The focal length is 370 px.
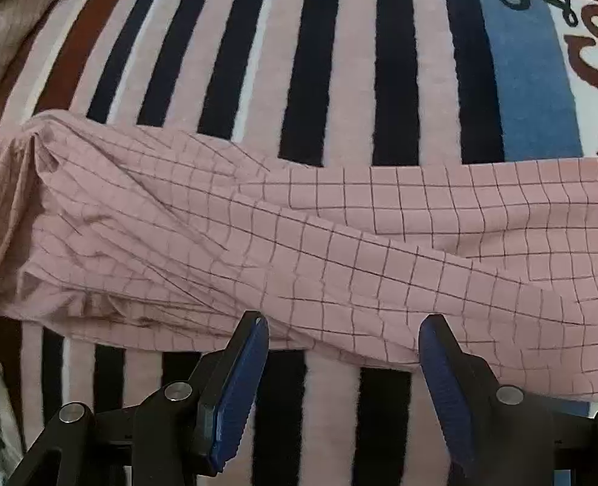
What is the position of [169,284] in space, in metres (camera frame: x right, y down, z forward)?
(-0.082, 0.026, 0.225)

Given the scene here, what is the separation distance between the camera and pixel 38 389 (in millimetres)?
268

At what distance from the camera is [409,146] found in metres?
0.244

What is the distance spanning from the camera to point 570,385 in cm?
16.7

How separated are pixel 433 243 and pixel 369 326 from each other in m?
0.061

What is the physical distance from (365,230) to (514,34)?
0.220 meters

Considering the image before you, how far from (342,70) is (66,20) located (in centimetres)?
41.0

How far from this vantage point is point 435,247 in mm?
206

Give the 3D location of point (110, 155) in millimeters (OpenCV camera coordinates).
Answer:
(-150, -66, 263)

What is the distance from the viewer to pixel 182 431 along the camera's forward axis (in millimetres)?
72

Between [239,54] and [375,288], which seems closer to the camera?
[375,288]

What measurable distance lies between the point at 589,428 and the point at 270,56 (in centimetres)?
31.6

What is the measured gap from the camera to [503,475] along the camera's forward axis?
0.051m

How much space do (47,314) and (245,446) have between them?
186 mm

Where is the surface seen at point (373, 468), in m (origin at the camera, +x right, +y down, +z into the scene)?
(0.044, 0.145, 0.205)

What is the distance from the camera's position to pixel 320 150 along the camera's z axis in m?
0.257

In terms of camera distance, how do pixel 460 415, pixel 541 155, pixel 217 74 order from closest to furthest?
1. pixel 460 415
2. pixel 541 155
3. pixel 217 74

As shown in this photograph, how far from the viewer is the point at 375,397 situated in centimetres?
21.5

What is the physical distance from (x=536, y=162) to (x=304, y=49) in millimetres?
201

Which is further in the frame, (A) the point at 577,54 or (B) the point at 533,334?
(A) the point at 577,54

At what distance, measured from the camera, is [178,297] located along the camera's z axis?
0.225m

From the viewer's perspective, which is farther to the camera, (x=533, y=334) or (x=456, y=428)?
(x=533, y=334)

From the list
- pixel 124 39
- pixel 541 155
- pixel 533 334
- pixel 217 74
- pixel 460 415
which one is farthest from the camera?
pixel 124 39
